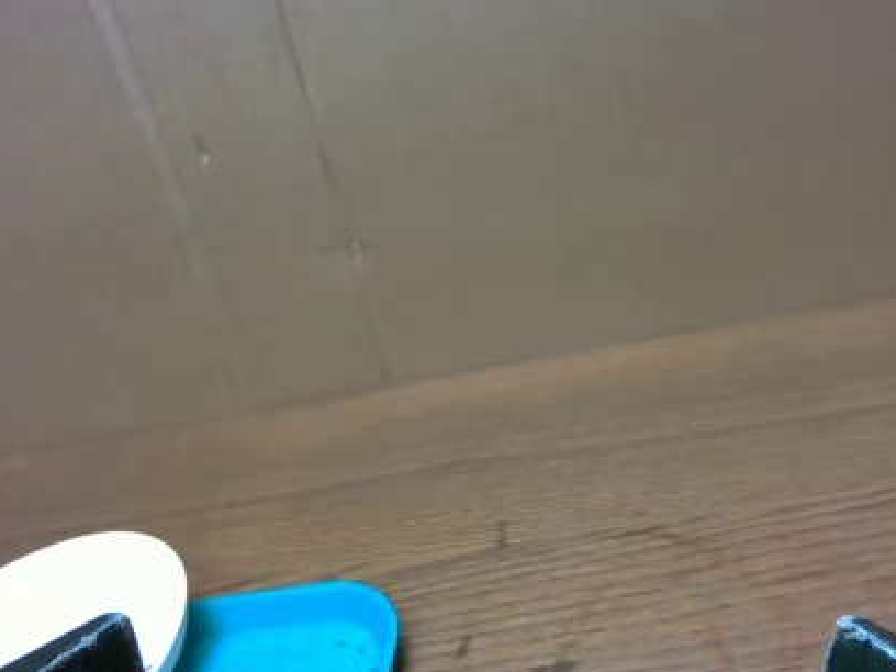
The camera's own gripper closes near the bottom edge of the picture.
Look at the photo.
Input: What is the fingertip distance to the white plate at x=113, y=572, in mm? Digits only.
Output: 397
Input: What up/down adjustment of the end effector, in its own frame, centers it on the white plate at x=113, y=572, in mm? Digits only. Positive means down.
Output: 200
